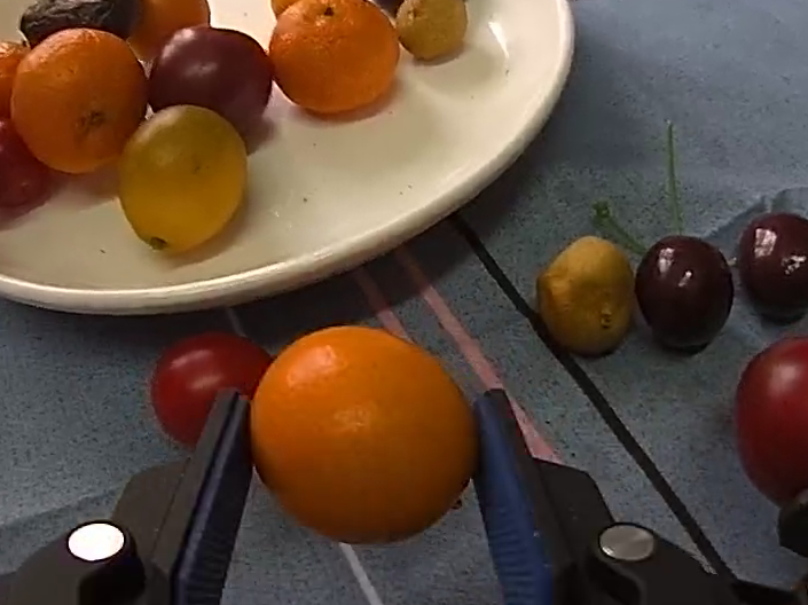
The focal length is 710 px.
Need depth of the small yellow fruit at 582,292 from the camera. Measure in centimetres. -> 16.5 cm
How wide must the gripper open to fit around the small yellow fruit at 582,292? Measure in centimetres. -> 2.4 cm
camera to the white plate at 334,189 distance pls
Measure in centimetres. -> 21.6 cm
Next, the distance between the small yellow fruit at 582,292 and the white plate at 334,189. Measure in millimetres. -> 85 mm
